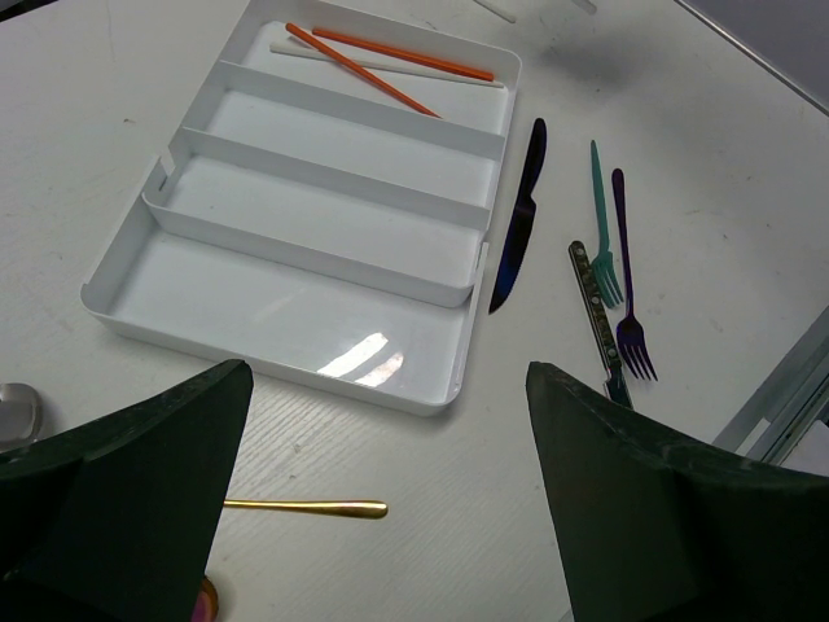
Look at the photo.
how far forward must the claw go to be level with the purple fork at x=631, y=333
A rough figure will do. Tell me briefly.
About 0.18 m, forward only.
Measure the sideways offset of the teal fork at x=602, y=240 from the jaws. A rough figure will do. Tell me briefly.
It's 0.18 m right.
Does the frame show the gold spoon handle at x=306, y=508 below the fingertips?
Yes.
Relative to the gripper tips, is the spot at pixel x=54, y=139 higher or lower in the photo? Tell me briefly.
In the photo, the spot at pixel x=54, y=139 appears higher than the gripper tips.
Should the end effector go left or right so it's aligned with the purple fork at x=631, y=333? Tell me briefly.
From what I can see, right.
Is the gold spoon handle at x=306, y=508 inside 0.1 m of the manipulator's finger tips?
no
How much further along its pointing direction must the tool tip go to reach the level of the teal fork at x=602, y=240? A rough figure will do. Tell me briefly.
The teal fork at x=602, y=240 is 0.26 m ahead.
